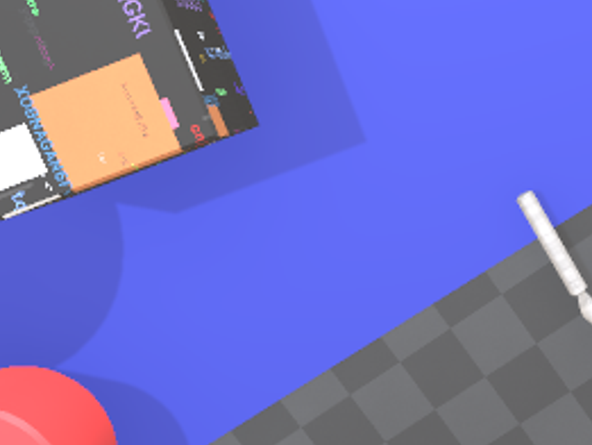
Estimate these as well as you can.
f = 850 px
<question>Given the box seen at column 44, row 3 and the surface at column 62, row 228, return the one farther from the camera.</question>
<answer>the surface at column 62, row 228</answer>
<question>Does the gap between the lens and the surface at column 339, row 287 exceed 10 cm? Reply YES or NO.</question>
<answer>YES</answer>
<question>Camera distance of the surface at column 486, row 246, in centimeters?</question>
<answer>20.9 cm</answer>
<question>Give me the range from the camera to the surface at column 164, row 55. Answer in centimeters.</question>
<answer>17.9 cm</answer>
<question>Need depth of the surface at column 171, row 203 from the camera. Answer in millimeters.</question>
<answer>222 mm</answer>
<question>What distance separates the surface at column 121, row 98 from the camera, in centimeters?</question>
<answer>18.2 cm</answer>
